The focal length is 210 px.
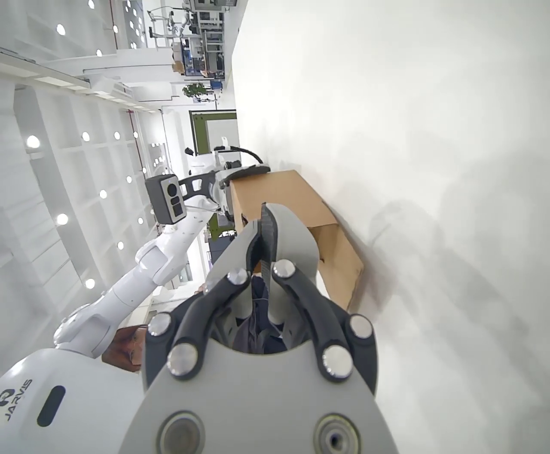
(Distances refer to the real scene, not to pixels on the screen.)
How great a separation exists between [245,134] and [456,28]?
1.779 feet

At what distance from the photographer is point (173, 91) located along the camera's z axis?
6177mm

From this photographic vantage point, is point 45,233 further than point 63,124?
No

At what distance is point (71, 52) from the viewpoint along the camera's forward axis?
13.261 ft

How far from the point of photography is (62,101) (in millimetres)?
4382

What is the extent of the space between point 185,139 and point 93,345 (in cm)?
722.1

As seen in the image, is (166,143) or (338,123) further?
(166,143)

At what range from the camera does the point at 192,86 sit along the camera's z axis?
18.314 feet

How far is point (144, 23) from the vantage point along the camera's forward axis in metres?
4.935

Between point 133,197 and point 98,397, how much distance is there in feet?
24.988

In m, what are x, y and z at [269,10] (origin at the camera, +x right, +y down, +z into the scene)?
(0.003, -0.267, 0.250)

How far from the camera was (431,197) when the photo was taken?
0.090 meters

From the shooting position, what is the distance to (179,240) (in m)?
0.510

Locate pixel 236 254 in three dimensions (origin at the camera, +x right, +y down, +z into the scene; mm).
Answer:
(-15, 18, 99)

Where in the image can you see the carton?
[296,207]

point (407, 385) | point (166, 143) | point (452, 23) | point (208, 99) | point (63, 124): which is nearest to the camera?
point (452, 23)

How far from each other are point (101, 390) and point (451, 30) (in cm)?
63.5

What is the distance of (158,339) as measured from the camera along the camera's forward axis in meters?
0.064
